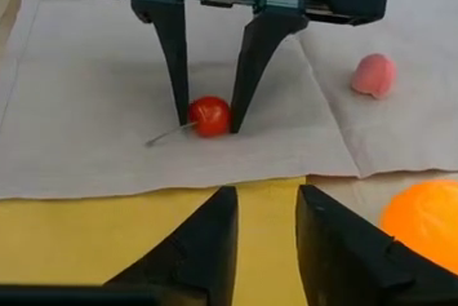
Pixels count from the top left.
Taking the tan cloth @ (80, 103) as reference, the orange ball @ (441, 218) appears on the right side in the photo.
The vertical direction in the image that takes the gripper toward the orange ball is down.
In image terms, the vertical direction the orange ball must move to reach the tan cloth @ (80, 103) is up.
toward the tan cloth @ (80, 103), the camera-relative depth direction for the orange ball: farther
